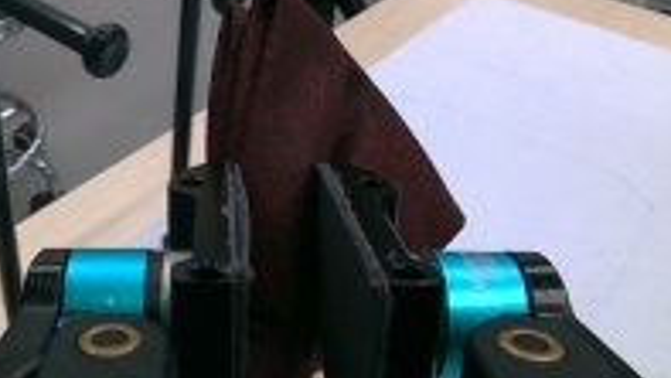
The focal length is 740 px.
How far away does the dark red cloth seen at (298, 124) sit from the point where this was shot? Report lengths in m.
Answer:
0.116 m
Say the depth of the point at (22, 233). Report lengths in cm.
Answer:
38.8 cm
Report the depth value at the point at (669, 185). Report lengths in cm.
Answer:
47.4 cm
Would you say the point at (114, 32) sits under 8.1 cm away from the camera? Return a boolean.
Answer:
false
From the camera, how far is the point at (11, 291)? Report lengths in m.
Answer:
0.241 m
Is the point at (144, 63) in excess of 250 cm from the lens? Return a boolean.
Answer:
false
